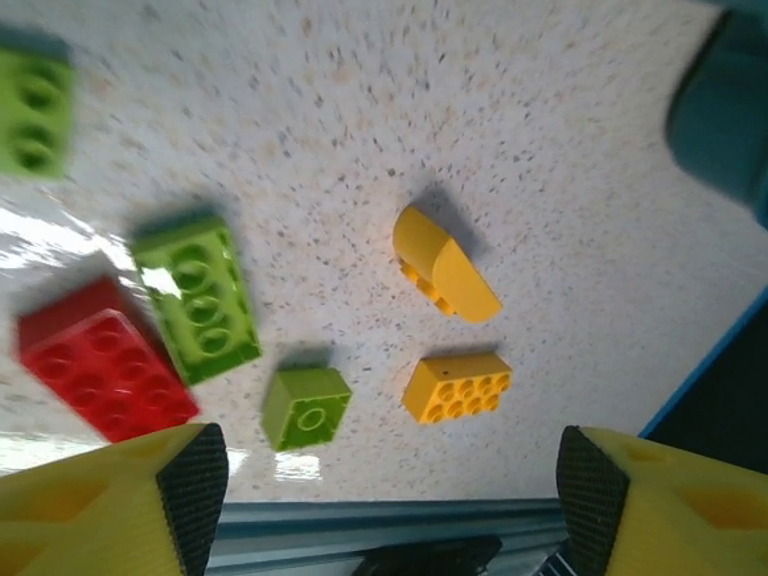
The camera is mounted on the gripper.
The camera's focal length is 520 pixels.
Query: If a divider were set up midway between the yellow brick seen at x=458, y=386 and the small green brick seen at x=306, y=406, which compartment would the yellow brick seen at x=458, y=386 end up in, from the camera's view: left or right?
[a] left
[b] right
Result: b
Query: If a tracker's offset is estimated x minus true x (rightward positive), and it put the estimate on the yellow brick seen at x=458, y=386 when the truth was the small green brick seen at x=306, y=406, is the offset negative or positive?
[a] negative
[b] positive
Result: b
